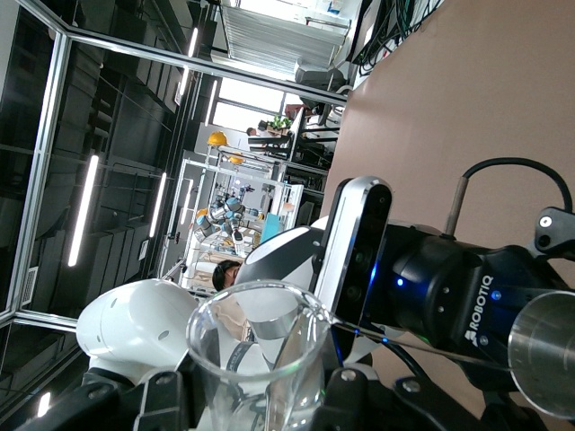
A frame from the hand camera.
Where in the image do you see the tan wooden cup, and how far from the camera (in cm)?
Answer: I don't see the tan wooden cup anywhere in the frame.
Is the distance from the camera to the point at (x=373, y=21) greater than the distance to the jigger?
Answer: Yes
